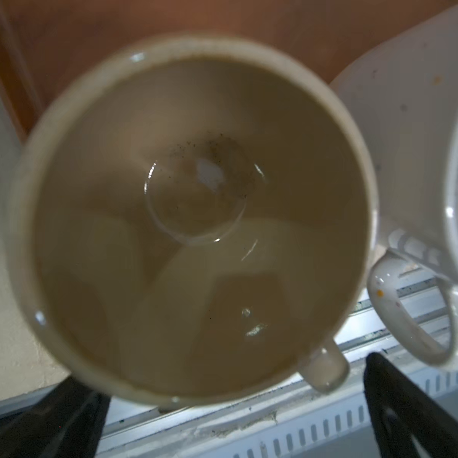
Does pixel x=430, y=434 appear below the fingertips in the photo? Yes.
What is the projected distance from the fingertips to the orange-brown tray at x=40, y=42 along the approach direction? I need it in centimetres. Something like 7.5 centimetres.
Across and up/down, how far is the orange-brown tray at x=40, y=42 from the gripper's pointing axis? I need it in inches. The gripper should go 3.4 inches to the left and 4.1 inches up.
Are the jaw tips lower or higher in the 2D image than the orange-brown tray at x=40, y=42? The jaw tips are lower in the 2D image.
